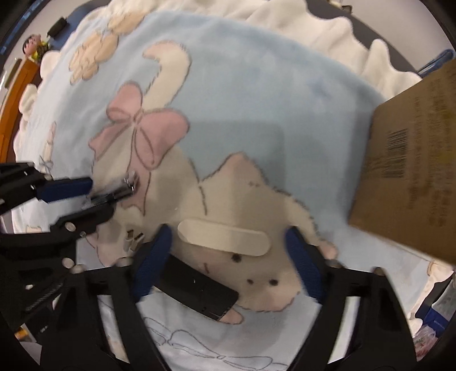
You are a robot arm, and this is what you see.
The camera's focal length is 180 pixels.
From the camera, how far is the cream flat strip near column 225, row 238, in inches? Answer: ~4.5 in.
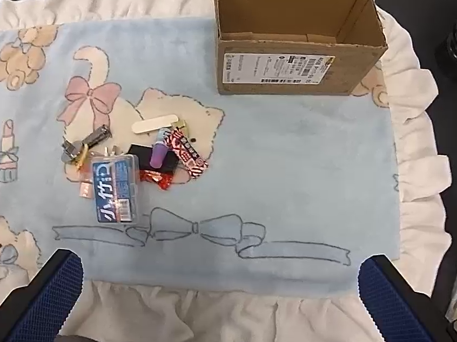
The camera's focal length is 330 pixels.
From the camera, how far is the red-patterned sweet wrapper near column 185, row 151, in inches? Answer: ~16.4 in.
